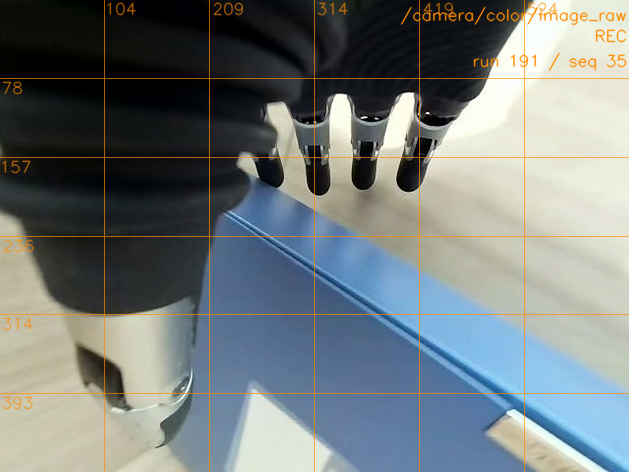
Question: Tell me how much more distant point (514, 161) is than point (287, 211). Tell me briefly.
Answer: Just about 2.0 inches.

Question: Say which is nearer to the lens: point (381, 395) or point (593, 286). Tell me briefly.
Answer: Point (381, 395), I think.

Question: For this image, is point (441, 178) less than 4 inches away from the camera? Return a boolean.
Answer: false

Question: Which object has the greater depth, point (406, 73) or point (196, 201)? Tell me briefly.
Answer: Point (406, 73).

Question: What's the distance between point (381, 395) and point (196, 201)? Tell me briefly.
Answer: That's roughly 3.3 inches.

